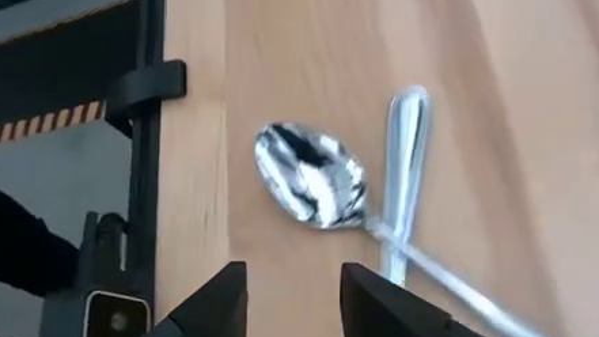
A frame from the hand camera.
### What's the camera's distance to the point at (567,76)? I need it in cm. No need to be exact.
22 cm

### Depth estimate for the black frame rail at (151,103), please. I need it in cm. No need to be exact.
27 cm

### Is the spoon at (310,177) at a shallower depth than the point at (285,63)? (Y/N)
Y

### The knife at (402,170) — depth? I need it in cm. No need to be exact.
21 cm

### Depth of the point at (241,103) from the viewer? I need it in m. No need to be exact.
0.26 m

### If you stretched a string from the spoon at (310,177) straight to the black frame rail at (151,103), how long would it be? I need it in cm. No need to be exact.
13 cm

